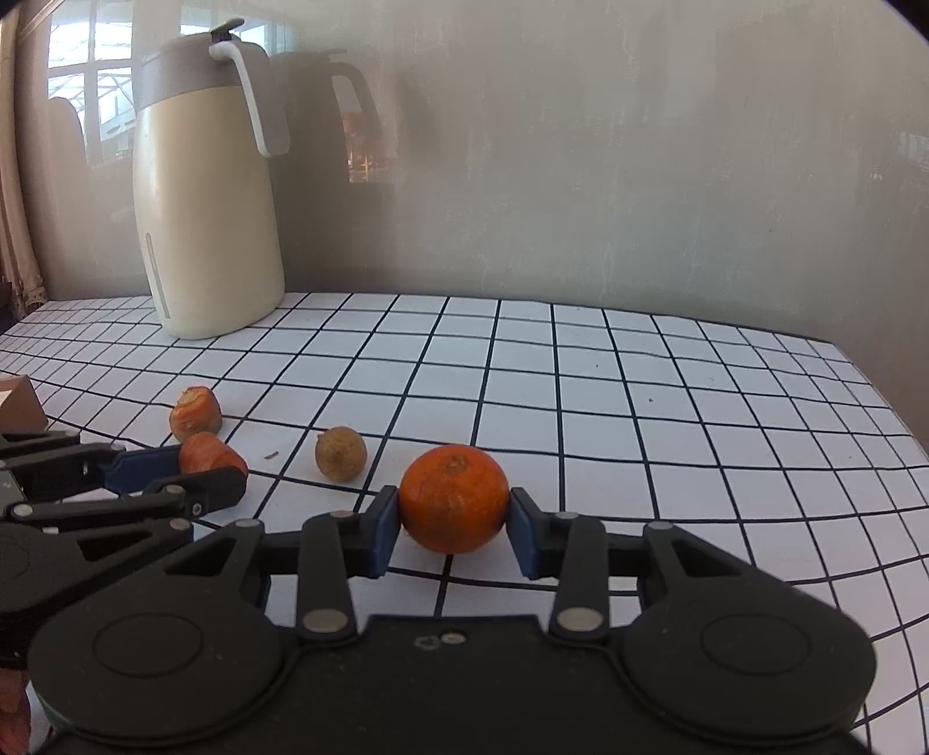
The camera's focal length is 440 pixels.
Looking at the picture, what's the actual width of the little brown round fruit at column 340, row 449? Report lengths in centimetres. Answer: 2.5
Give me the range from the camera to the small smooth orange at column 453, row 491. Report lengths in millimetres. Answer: 131
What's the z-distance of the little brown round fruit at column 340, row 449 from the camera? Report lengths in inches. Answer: 7.8
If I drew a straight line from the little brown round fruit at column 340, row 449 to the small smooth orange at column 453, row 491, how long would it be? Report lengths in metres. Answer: 0.086
